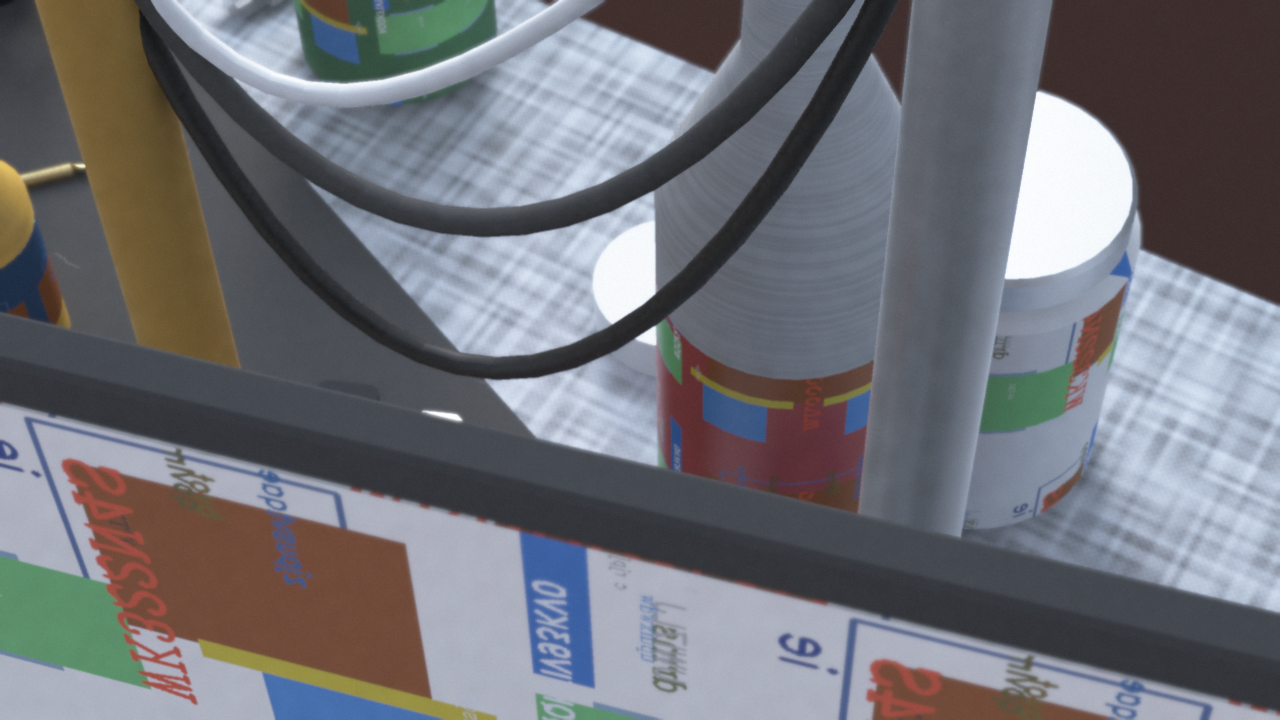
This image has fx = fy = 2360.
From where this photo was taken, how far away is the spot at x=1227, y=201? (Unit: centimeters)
about 119.9 centimetres
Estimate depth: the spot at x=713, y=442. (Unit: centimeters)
about 67.5 centimetres
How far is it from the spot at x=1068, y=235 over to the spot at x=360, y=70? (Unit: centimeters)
about 31.1 centimetres
